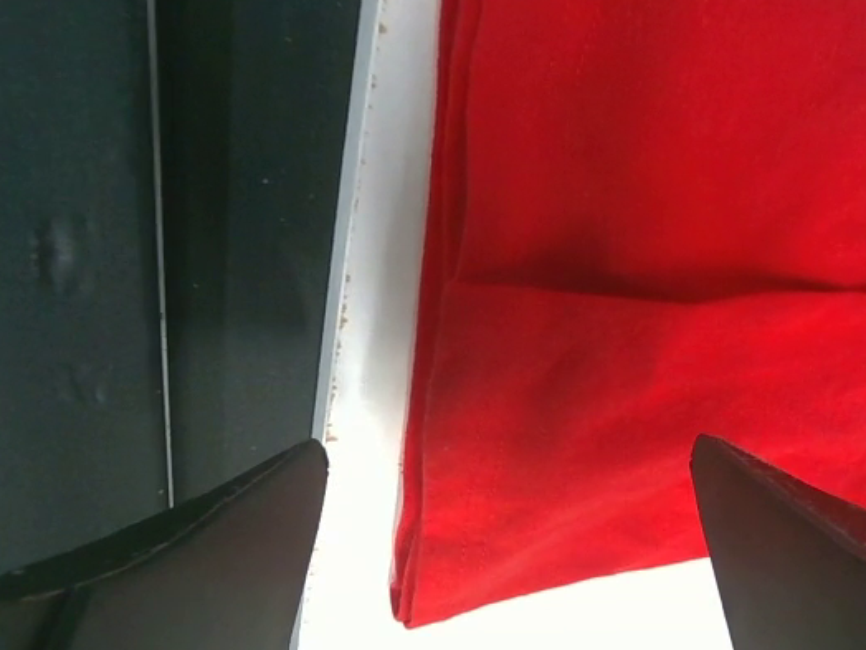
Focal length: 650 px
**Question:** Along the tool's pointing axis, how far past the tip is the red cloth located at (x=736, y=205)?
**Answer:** 59 millimeters ahead.

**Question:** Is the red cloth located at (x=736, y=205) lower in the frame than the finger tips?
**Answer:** No.

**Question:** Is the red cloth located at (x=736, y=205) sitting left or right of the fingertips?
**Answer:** Easy: right.

